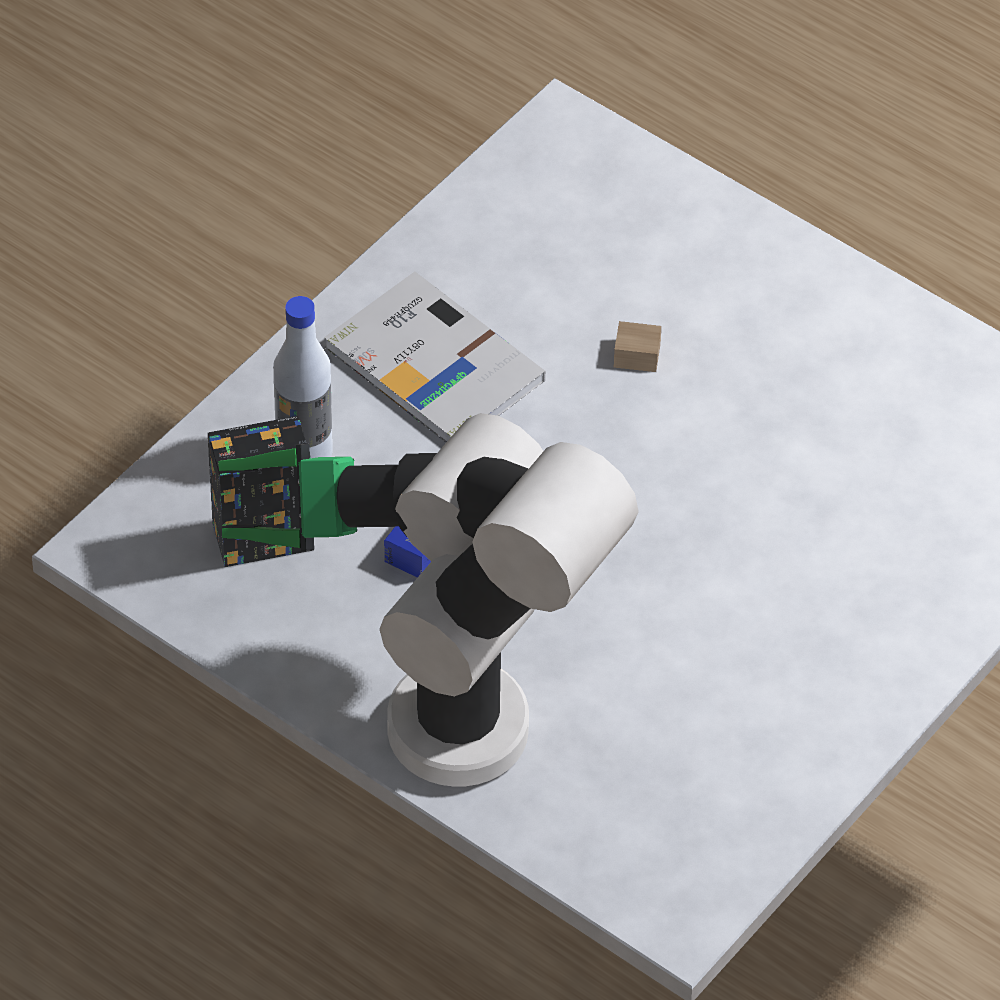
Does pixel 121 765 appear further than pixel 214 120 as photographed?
No

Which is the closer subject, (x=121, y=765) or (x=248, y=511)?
(x=248, y=511)

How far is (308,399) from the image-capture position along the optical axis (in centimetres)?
476.8

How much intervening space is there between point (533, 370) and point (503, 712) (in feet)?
1.553

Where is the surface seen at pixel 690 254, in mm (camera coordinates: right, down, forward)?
(211, -272, 5064)

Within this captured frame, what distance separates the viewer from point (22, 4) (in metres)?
6.364

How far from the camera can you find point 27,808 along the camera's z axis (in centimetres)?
550.4

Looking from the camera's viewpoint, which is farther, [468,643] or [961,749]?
[961,749]

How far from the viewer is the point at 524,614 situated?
4.494m

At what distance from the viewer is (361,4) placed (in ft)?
20.911

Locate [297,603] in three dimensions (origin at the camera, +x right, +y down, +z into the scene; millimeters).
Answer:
(-211, 108, 4748)

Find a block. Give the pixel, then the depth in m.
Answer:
(637, 346), 4.937 m

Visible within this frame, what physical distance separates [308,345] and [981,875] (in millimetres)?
1229

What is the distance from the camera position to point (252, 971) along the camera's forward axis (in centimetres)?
536.1

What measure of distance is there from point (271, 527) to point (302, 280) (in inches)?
52.81

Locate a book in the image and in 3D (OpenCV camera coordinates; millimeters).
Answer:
(433,357), at (-72, -154, 4941)

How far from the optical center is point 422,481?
445.2 cm

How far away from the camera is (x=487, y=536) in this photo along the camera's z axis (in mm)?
4260

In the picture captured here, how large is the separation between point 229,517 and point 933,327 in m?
0.833
